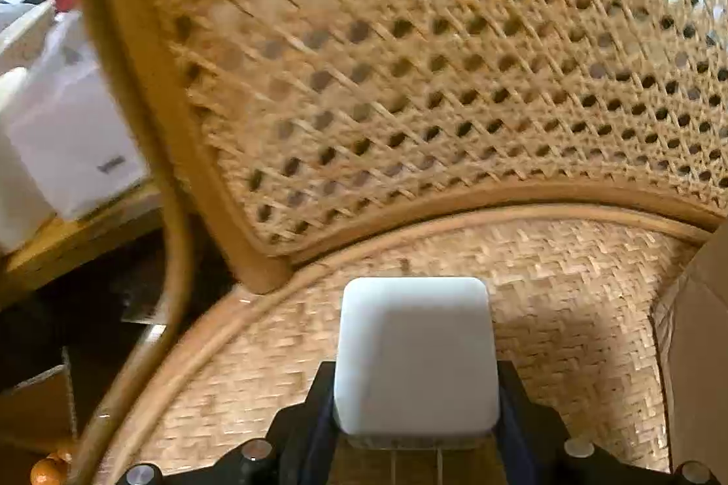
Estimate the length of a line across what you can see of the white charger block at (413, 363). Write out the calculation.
True span ≈ 4.1 cm
Edge pixels: (336, 363), (495, 363)
Span in pixels = 495 - 336 = 159 px
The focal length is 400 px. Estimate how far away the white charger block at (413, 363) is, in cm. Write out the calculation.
Depth = focal length × true span / span in pixels = 400 × 4.1 / 159 = 10.3 cm
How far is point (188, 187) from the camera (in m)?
0.124
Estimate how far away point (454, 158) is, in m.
0.162
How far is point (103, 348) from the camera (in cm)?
29.8
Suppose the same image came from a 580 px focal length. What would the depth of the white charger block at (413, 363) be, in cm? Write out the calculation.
Depth = focal length × true span / span in pixels = 580 × 4.1 / 159 = 15.0 cm
